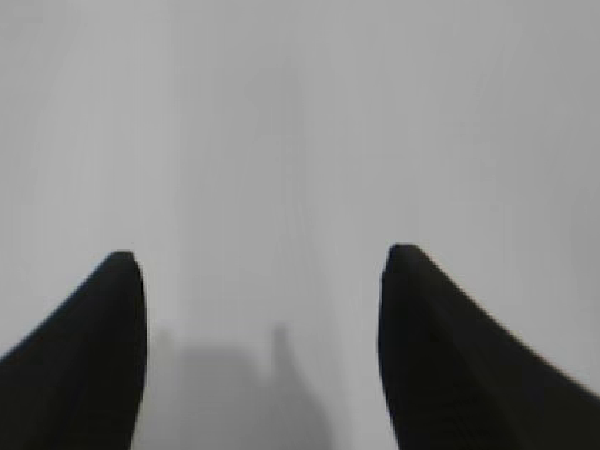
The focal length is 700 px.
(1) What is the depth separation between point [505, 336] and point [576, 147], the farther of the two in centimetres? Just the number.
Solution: 25
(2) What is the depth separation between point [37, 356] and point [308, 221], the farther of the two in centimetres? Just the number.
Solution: 22
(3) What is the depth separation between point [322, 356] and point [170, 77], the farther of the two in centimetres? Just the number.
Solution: 7
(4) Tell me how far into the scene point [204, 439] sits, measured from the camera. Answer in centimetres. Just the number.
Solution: 26
